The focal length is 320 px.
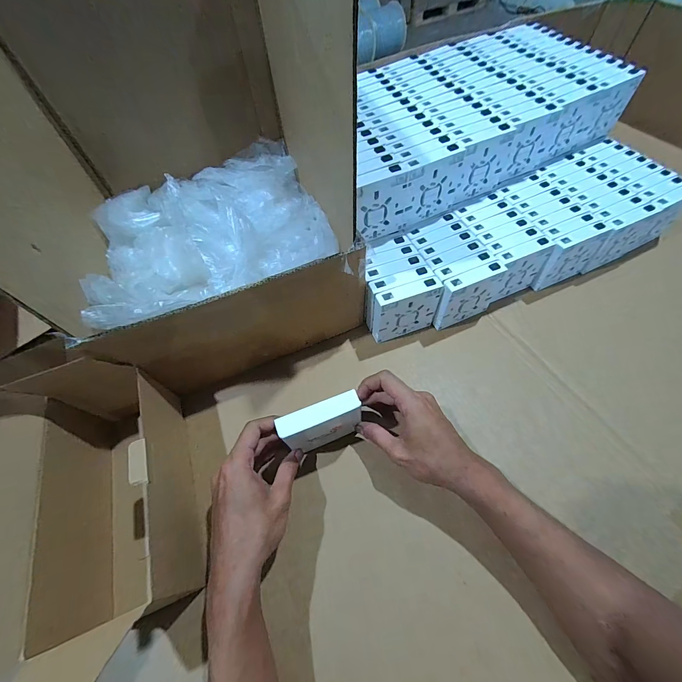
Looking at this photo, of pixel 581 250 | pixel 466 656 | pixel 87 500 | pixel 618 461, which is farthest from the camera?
pixel 581 250

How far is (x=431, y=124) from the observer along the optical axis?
43.3 centimetres

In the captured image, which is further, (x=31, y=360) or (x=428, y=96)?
(x=428, y=96)

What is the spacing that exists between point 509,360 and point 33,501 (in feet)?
1.727

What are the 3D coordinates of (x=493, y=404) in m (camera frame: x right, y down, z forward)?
(0.191, 0.080, 0.401)

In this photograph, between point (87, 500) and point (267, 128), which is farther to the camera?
point (267, 128)

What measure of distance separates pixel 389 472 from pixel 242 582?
0.176 metres

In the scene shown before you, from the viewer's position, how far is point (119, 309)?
300 millimetres

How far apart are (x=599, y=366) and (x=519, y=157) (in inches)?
12.58

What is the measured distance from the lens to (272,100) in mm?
461

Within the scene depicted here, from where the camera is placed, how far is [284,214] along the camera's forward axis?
447 millimetres

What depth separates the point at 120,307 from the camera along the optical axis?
0.302 metres

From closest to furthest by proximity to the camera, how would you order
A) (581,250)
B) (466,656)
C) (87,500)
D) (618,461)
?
(466,656) → (87,500) → (618,461) → (581,250)

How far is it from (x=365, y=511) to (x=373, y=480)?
33 mm

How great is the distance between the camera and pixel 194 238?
0.366 m

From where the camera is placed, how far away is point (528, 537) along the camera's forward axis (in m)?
0.272

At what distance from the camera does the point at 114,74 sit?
15.08 inches

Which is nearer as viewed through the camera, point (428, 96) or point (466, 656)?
point (466, 656)

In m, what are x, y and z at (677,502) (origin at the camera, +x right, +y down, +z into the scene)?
(0.351, 0.168, 0.333)

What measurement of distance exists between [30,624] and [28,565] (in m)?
0.040

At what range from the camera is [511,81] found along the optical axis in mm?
482

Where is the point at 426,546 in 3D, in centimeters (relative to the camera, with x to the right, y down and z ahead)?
(8.6, 20.8, 32.4)

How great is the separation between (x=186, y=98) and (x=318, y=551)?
579 mm
